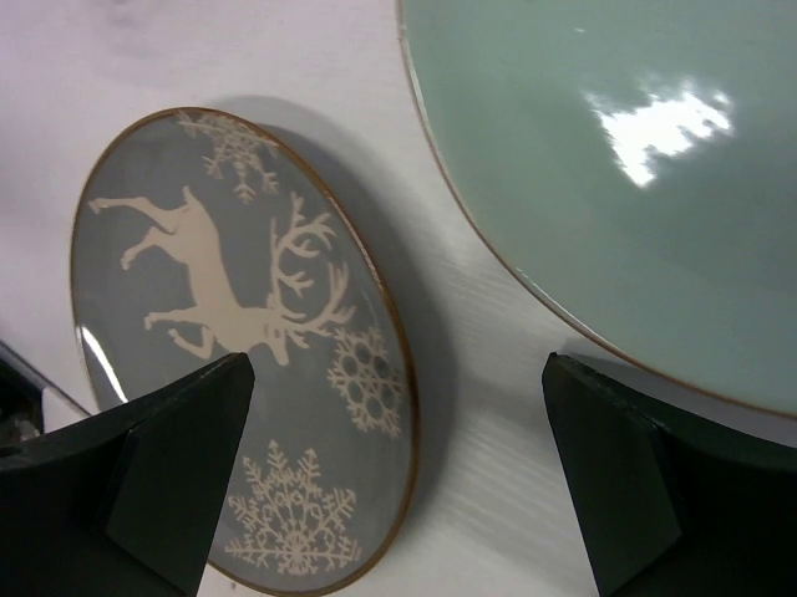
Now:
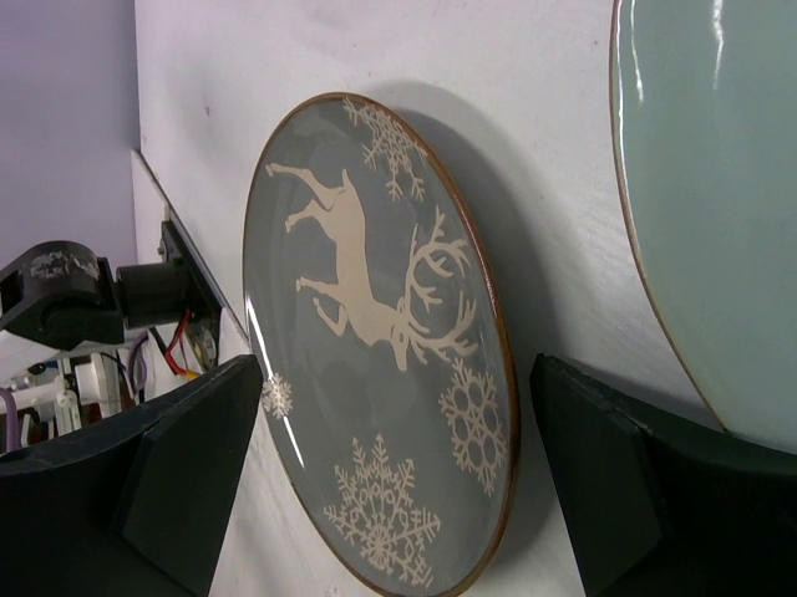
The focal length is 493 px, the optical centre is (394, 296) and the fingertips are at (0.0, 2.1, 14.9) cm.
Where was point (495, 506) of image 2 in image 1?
[404, 442]
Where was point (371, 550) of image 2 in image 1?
[289, 561]
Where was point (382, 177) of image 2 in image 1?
[230, 183]
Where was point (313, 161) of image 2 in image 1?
[146, 186]
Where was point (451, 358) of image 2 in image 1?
[332, 331]
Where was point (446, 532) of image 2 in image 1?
[362, 499]
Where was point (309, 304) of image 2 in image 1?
[164, 338]
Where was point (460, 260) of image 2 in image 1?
[324, 235]
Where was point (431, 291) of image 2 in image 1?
[300, 276]
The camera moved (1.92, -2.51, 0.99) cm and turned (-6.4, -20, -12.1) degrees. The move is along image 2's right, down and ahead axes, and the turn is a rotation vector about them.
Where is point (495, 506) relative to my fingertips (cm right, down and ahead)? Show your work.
In image 1: (404, 442)
Lens distortion: small
With the camera's turn undone = (404, 442) rotated by (6.4, 20, 12.1) degrees = (554, 408)
Parallax in y = 408 - 506 = -98 px
Pixels from centre = 408 - 296 = 112 px
Depth = (focal length * move down - pixels from centre * move ahead) / parallax = (493 * (-2.51) - 112 * 0.99) / (-98) = (-1237.43 - 110.88) / (-98) = -1348.31 / (-98) = 13.8 cm
Right of the camera = (x - centre x) * depth / focal length = (495 - 394) * 13.8 / 493 = 2.8 cm
Down from the camera = (y - centre y) * depth / focal length = (506 - 296) * 13.8 / 493 = 5.9 cm
Offset = (right, down, depth) - fingertips = (2.8, 5.9, 13.8) - (0.0, 2.1, 14.9) = (2.8, 3.8, -1.1) cm
Between the fingers? maybe
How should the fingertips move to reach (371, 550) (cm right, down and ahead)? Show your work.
In image 1: (289, 561)
Lens distortion: small
With the camera's turn undone = (289, 561) rotated by (6.4, 20, 12.1) degrees = (419, 480)
Parallax in y = 480 - 550 = -70 px
Pixels from centre = 480 - 296 = 184 px
Depth = (focal length * move down - pixels from centre * move ahead) / parallax = (493 * (-2.51) - 184 * 0.99) / (-70) = (-1237.43 - 182.16) / (-70) = -1419.59 / (-70) = 20.3 cm
Right of the camera = (x - centre x) * depth / focal length = (371 - 394) * 20.3 / 493 = -0.9 cm
Down from the camera = (y - centre y) * depth / focal length = (550 - 296) * 20.3 / 493 = 10.5 cm
Offset = (right, down, depth) - fingertips = (-0.9, 10.5, 20.3) - (0.0, 2.1, 14.9) = (-0.9, 8.4, 5.4) cm
Between the fingers? no
